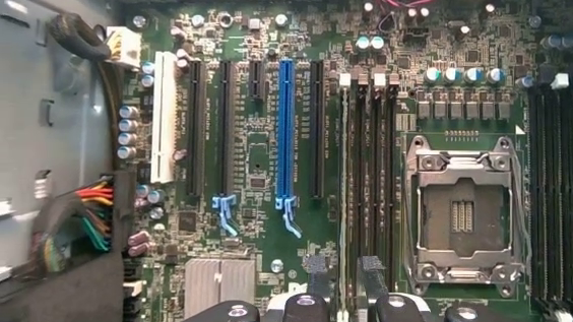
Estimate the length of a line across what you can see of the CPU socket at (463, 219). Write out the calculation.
True size ≈ 8.4 cm
Endpoints: (463, 282), (465, 151)
Apparent size = sqrt((465 - 463)^2 + (282 - 151)^2) = 131 px
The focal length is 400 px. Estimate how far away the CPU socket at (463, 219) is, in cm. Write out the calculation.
Depth = focal length * true size / apparent size = 400 * 8.4 / 131 = 25.6 cm
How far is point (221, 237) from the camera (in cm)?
26.8
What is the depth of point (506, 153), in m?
0.260
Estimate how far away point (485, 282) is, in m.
0.254
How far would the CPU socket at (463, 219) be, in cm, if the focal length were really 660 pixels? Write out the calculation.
Depth = focal length * true size / apparent size = 660 * 8.4 / 131 = 42.3 cm
